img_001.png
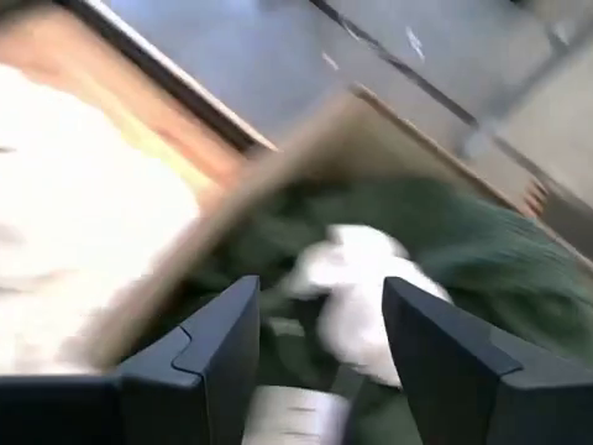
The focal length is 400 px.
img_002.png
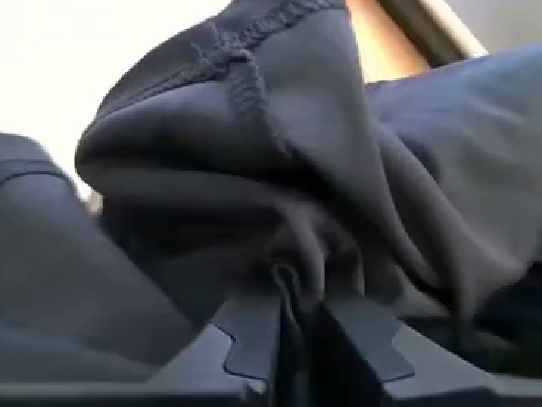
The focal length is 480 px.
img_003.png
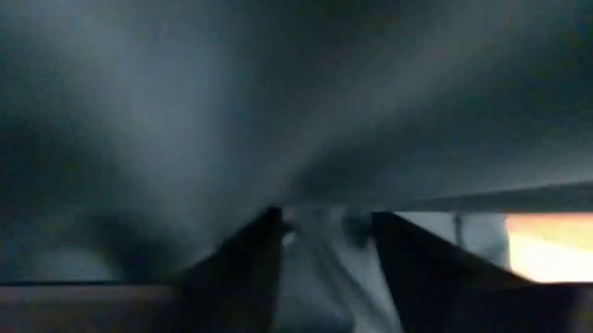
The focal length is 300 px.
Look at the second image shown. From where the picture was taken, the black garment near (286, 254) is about 10.0 centimetres away.
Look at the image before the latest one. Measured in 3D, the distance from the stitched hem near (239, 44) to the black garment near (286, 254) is 4.8 centimetres.
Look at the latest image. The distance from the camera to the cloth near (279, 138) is 10.1 centimetres.
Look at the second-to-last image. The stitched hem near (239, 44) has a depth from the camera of 10.7 centimetres.
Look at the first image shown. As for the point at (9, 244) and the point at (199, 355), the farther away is the point at (9, 244).
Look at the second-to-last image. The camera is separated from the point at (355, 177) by 9.9 centimetres.
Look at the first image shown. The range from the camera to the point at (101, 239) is 37.2 centimetres.
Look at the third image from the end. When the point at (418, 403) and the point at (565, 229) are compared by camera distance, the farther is the point at (565, 229).
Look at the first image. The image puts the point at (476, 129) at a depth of 186.4 centimetres.
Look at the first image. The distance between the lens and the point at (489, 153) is 190.6 centimetres.
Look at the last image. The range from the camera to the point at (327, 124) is 10.0 centimetres.
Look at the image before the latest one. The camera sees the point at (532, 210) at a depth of 13.5 centimetres.
